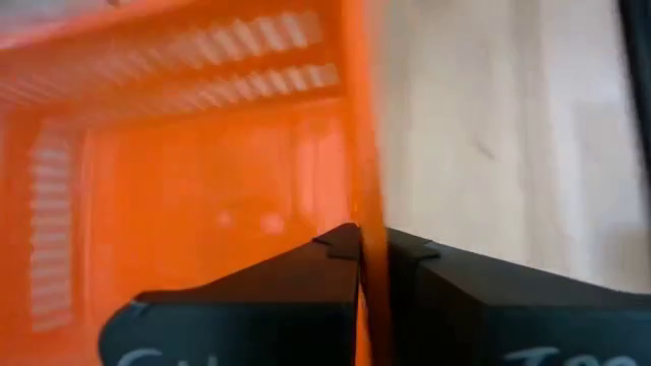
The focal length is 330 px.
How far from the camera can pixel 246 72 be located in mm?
208

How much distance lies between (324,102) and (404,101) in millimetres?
97

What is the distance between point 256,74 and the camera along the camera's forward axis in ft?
0.688

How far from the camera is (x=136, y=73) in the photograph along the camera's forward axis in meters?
0.206

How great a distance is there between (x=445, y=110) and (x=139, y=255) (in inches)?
10.84

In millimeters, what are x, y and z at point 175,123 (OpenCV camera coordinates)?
(-117, -48, 251)

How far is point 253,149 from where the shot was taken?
234 mm

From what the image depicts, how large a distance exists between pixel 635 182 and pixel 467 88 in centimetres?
15.5

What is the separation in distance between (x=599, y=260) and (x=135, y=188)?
14.26 inches

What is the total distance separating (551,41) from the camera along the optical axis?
30.5cm

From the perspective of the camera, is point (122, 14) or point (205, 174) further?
point (205, 174)

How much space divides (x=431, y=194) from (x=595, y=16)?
24.4 centimetres

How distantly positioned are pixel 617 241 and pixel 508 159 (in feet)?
0.334

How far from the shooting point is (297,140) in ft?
0.750

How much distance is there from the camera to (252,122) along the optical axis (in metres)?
0.236

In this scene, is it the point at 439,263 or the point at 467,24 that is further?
the point at 467,24

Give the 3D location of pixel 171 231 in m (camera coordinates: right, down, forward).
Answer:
(-0.117, 0.034, 0.244)

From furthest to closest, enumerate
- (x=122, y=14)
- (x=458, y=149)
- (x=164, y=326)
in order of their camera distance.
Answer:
1. (x=458, y=149)
2. (x=122, y=14)
3. (x=164, y=326)

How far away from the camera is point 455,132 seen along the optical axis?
28.2 centimetres

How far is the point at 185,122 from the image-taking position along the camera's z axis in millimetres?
248

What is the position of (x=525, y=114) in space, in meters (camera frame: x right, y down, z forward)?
(0.171, -0.062, 0.284)

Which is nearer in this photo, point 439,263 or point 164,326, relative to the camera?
point 164,326

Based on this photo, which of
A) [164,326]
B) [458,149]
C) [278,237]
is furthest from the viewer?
[458,149]
